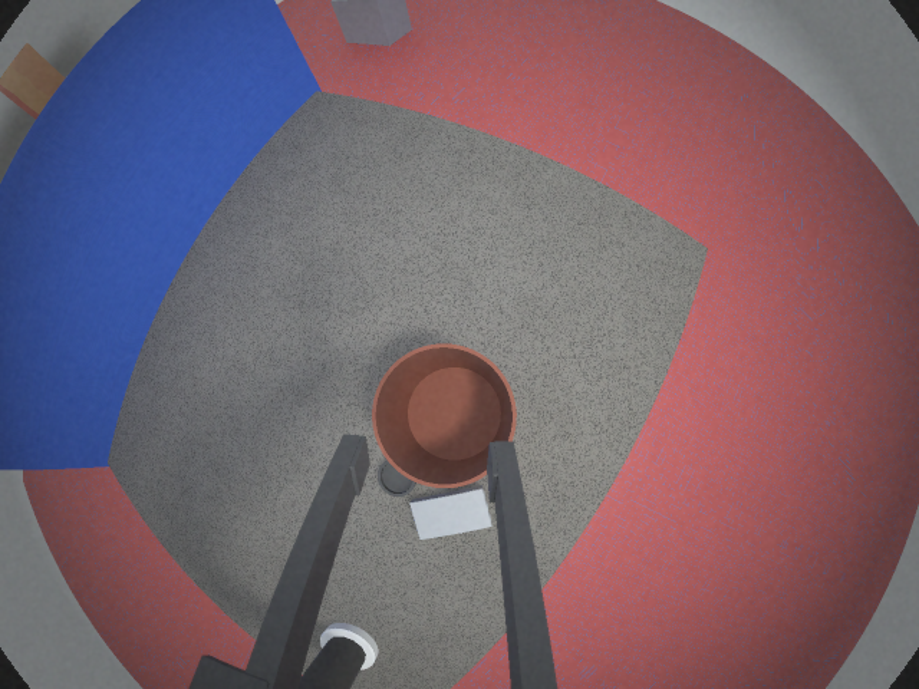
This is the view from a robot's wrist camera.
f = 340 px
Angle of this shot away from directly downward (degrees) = 11
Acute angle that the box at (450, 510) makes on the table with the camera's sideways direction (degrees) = 14
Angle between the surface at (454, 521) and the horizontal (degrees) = 0
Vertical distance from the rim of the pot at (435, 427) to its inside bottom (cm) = 10.9
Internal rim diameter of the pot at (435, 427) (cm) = 13.0
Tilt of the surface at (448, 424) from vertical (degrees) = 90
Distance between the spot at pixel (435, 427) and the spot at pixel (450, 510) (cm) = 10.6
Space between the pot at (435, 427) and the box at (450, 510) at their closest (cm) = 3.2
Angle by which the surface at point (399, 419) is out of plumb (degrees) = 6
